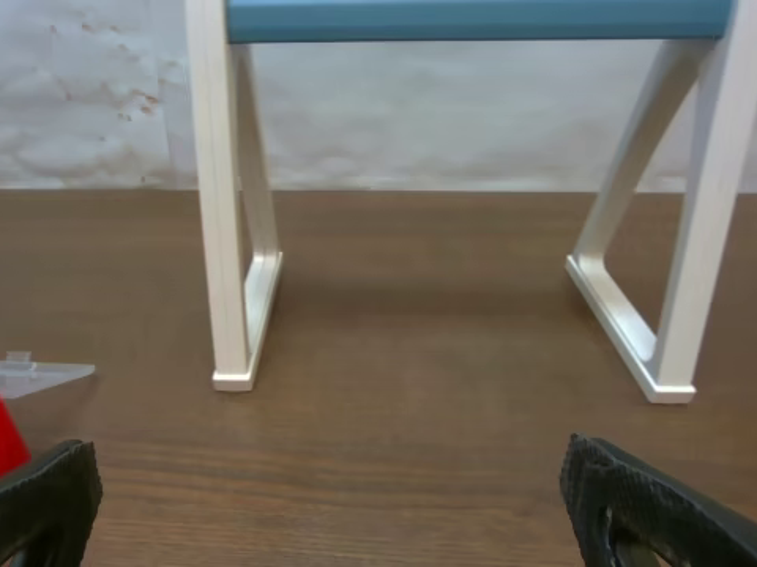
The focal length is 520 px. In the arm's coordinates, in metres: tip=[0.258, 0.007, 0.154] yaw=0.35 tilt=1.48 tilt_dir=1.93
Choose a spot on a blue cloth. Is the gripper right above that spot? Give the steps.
Blue cloth: at (268, 29)
Going straight down, the gripper lands: below the picture
Error right in the picture ≈ -0.038 m
Error up in the picture ≈ 0.238 m
Picture right, in the arm's axes = (cos(yaw), sin(yaw)) = (cos(0.35), sin(0.35)) = (0.939, 0.343)
Picture up, in the arm's axes = (-sin(yaw), cos(yaw)) = (-0.343, 0.939)
Move = error right × picture right + error up × picture up = -0.038 × (0.939, 0.343) + 0.238 × (-0.343, 0.939) = (-0.117, 0.210) m
New position = tip + move = (0.258, 0.007) + (-0.117, 0.210) = (0.141, 0.217) m
Distance to move = √((-0.117)² + 0.210²) = 0.240 m
Lined up (within 0.02 m)? 0.240 ≥ 0.02, so no
